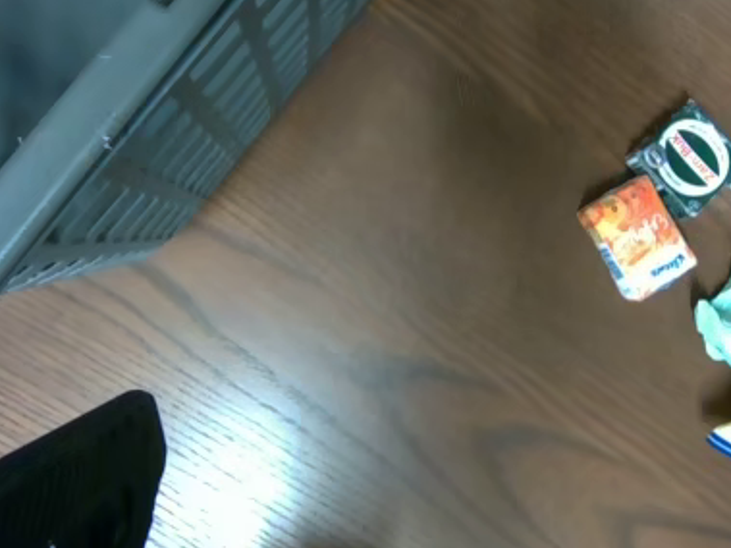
### Would turning the camera to the left make the package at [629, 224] drift toward the edge of the frame?
a. no
b. yes
b

### Would a small pan to the right move the package closer to the edge of the picture?
a. no
b. yes
a

